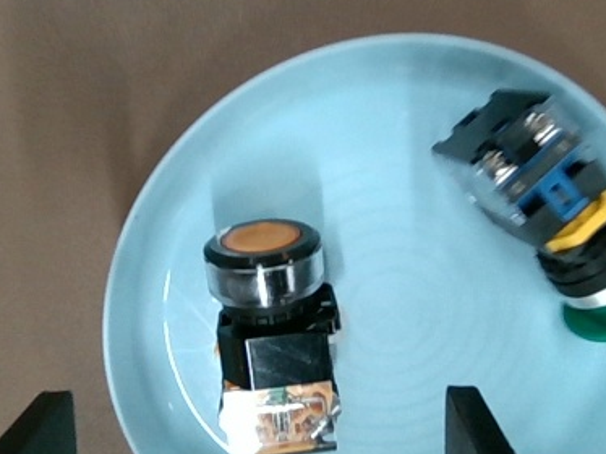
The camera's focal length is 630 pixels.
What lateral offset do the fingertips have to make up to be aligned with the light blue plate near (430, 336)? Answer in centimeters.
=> Approximately 5.4 cm right.
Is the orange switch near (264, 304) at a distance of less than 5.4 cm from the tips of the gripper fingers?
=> yes
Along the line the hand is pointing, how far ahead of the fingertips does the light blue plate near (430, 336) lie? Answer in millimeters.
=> 54 mm ahead.
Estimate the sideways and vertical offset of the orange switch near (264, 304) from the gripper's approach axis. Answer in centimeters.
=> Go 0.1 cm left and 2.1 cm up.
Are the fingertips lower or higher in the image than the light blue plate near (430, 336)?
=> In the image, the fingertips appear lower than the light blue plate near (430, 336).
